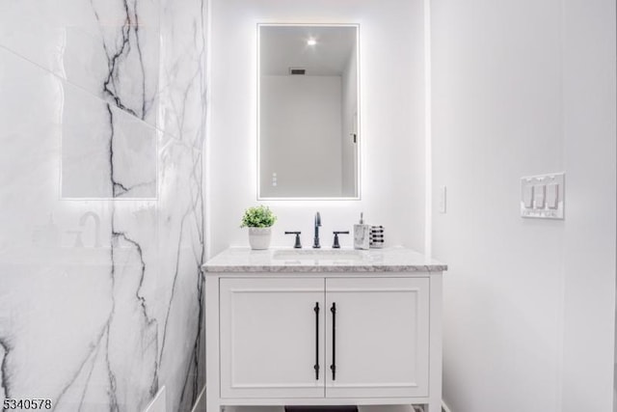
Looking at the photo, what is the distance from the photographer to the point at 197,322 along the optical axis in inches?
70.1

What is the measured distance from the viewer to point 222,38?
2.04 metres

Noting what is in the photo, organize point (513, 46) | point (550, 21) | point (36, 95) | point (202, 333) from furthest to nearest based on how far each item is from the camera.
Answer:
1. point (202, 333)
2. point (513, 46)
3. point (550, 21)
4. point (36, 95)

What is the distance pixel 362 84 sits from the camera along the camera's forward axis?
6.78ft

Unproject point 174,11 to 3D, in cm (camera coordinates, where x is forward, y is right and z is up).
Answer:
(140, -52, 75)

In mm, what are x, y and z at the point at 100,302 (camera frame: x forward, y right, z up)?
(861, -492, -228)

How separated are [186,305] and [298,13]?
1.66m

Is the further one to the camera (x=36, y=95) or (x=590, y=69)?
(x=590, y=69)

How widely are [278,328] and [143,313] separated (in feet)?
1.74

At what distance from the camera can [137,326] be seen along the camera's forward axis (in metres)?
1.07

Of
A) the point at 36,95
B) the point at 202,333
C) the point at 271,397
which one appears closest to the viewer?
the point at 36,95

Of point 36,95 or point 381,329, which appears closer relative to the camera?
point 36,95

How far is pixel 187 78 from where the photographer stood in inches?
62.4

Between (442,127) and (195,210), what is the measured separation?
4.23 ft

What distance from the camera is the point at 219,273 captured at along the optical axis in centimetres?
143

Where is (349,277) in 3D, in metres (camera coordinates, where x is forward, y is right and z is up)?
(1.45, 0.16, -0.28)

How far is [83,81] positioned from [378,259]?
4.07 ft

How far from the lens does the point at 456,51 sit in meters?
1.66

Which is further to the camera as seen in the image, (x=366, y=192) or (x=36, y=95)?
(x=366, y=192)

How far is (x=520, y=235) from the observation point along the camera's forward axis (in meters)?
1.16

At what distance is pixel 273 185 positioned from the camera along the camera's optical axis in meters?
2.05

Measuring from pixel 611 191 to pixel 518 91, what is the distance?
51 centimetres

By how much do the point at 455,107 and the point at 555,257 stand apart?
0.89m
